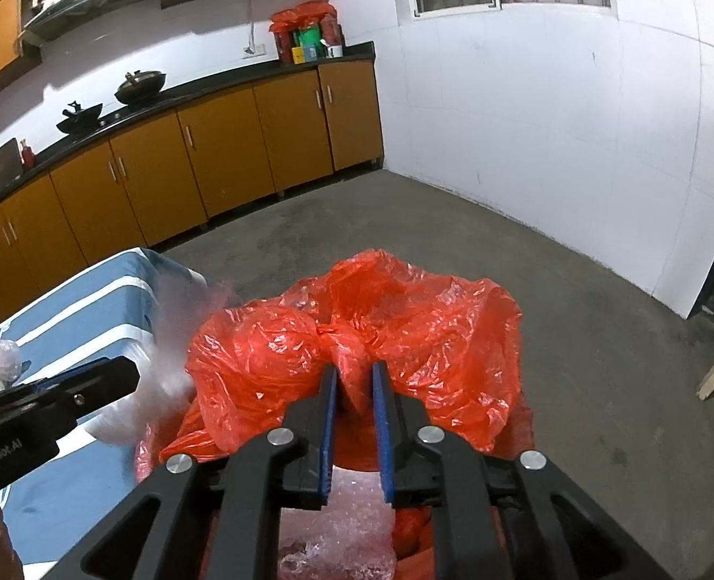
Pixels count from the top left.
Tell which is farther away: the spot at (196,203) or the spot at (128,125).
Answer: the spot at (196,203)
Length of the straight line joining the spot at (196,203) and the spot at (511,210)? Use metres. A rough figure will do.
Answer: roughly 1.6 m
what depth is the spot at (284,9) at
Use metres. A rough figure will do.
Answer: roughly 1.6 m
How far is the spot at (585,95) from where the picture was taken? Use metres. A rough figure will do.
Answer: roughly 0.8 m
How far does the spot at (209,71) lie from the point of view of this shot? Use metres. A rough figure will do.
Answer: roughly 1.6 m
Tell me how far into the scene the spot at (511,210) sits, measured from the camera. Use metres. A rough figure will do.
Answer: roughly 1.4 m
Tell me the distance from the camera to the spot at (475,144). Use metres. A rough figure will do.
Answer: roughly 1.4 m
